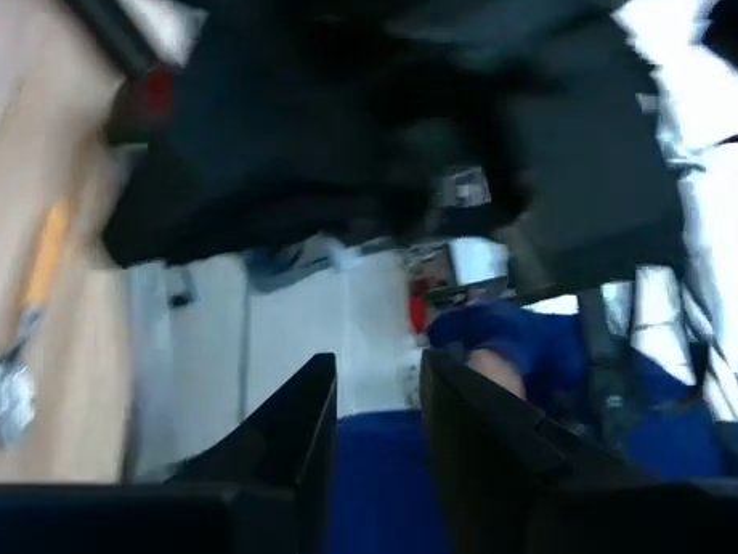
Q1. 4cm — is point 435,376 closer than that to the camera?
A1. no

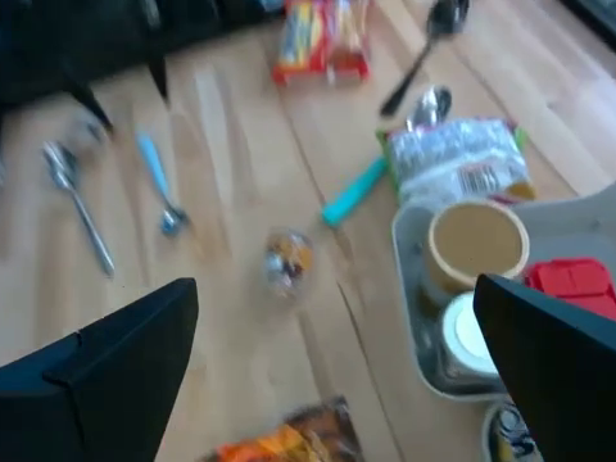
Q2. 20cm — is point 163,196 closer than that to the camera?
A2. no

